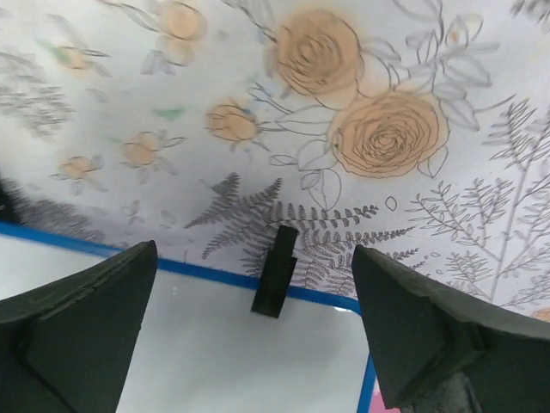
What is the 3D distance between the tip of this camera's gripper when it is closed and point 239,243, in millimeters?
47

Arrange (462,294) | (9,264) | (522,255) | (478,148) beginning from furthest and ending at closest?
1. (522,255)
2. (9,264)
3. (478,148)
4. (462,294)

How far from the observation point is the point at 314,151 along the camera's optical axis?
0.145 metres

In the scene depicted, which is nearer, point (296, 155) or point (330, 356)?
point (296, 155)

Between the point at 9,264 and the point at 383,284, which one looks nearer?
the point at 383,284

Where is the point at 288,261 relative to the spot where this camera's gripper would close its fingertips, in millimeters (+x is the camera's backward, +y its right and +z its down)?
(-7, 14, 3)

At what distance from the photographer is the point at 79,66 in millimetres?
124

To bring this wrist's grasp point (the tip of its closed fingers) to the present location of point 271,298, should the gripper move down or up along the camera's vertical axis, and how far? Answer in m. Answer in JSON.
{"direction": "down", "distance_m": 0.019}

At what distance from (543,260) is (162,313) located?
0.186m

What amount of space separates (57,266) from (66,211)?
0.034 metres

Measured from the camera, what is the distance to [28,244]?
16.3 centimetres

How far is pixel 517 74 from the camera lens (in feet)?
0.382

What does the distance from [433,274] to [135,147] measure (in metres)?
0.164

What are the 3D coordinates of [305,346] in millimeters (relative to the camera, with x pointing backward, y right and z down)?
(-176, 14, 67)

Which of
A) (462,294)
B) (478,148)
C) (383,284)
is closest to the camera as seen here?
(462,294)

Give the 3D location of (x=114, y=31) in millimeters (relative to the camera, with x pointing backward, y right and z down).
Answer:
(-114, -51, -55)

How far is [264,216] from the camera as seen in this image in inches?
6.95

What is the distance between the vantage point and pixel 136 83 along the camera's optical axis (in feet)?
0.419

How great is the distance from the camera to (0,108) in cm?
14.0

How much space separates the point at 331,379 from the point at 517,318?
116 millimetres

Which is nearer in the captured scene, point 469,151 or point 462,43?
point 462,43

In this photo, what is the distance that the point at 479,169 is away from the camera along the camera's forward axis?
0.477 ft

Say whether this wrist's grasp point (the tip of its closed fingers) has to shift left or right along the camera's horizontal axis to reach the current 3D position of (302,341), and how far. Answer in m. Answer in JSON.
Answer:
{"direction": "right", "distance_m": 0.022}

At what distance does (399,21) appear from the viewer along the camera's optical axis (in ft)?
0.352

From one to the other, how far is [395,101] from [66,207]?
0.162 meters

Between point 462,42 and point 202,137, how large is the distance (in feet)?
0.302

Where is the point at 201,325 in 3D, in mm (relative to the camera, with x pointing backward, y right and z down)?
(-171, -35, 56)
